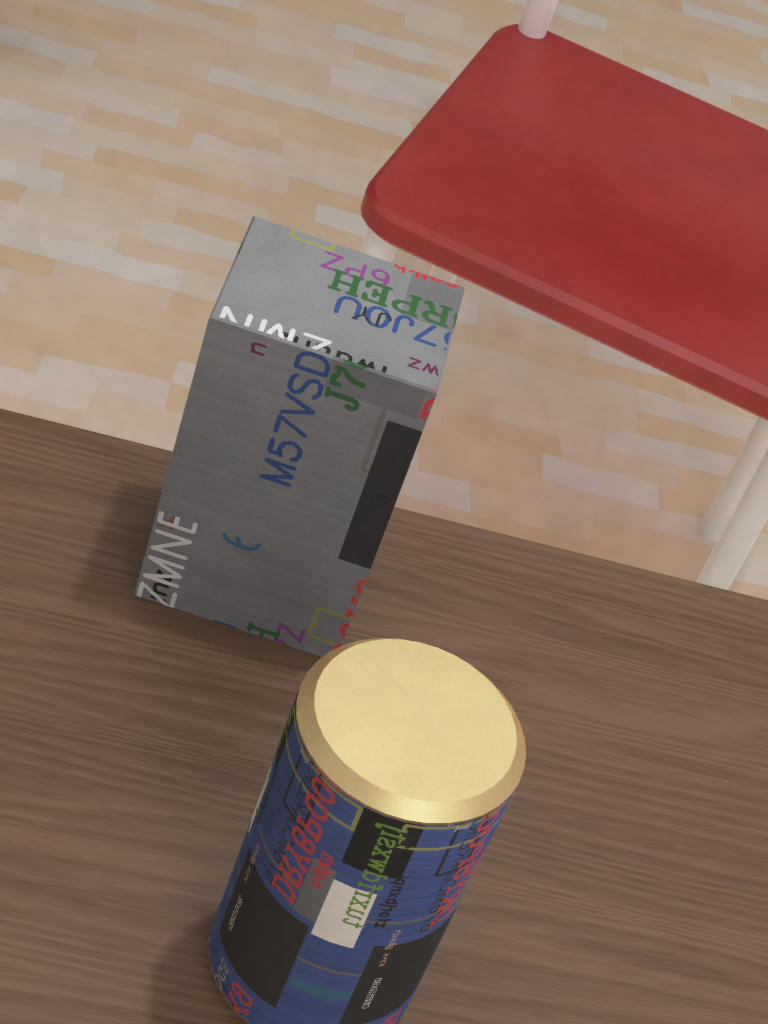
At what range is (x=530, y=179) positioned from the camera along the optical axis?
1.745 meters

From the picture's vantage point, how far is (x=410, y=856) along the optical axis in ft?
1.767

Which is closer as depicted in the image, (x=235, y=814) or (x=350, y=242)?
(x=235, y=814)

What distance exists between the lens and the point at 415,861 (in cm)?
54.1

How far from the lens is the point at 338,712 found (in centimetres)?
54.4

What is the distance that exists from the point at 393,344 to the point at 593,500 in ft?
5.094

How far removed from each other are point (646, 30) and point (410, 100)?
529 millimetres

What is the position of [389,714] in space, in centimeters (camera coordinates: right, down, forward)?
(0.2, 5.6, 54.8)

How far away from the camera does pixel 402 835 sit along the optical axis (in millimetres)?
532

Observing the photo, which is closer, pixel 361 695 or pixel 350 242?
pixel 361 695

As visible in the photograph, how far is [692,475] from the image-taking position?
7.450 feet

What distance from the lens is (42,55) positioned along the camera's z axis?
2536 millimetres

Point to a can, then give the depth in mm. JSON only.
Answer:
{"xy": [364, 835], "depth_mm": 535}

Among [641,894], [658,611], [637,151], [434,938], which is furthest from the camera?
[637,151]

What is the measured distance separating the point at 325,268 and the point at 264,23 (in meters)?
2.158

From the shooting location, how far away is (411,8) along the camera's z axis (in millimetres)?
2892

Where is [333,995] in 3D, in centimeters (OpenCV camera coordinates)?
(-1.5, 14.1, 58.3)

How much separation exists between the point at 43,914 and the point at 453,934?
0.439 ft
